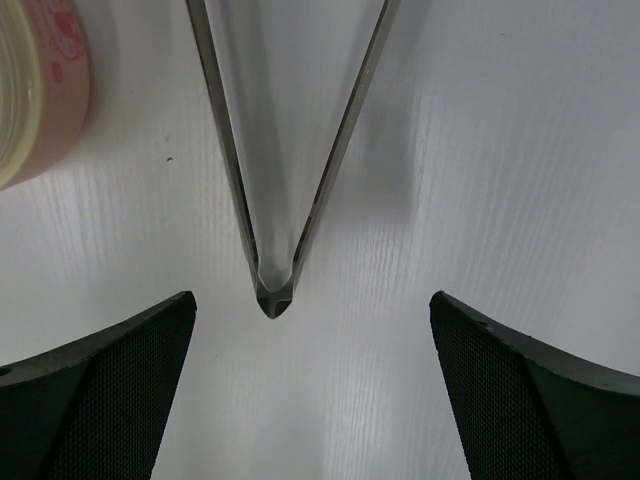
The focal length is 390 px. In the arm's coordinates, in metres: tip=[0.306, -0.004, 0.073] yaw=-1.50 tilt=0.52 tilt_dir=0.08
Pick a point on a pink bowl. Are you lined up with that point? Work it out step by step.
Pink bowl: at (40, 90)
Going straight down, the gripper lands at: (312, 240)
Offset right in the picture ≈ -0.098 m
Offset up in the picture ≈ 0.073 m
Picture right, in the arm's axes = (cos(yaw), sin(yaw)) = (cos(-1.50), sin(-1.50)) = (0.071, -0.997)
Picture up, in the arm's axes = (-sin(yaw), cos(yaw)) = (0.997, 0.071)
Move = offset right * picture right + offset up * picture up = -0.098 * (0.071, -0.997) + 0.073 * (0.997, 0.071) = (0.066, 0.103) m
New position = tip + move = (0.306, -0.004) + (0.066, 0.103) = (0.372, 0.099) m
Length of the move = sqrt(0.066^2 + 0.103^2) = 0.122 m
Lined up (within 0.02 m)? 0.122 >= 0.02, so no
